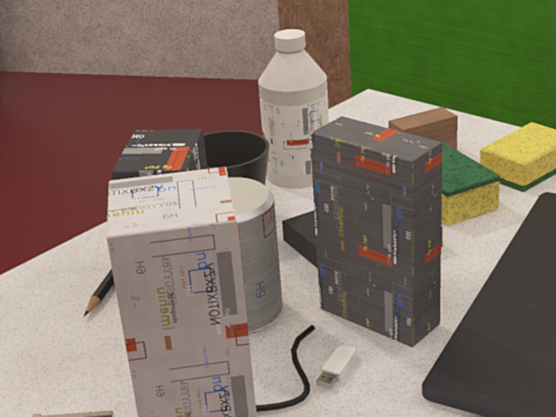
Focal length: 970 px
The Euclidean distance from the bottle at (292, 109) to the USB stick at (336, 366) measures 32.2cm.
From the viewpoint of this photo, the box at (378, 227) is 72.0cm away.
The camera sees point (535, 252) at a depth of 83.7cm.
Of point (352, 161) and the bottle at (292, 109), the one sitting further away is the bottle at (292, 109).
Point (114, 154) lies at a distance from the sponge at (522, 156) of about 258.7cm.
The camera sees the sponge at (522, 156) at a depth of 95.7cm.
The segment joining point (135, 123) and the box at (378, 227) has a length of 300.1cm.
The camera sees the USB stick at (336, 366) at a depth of 72.2cm.
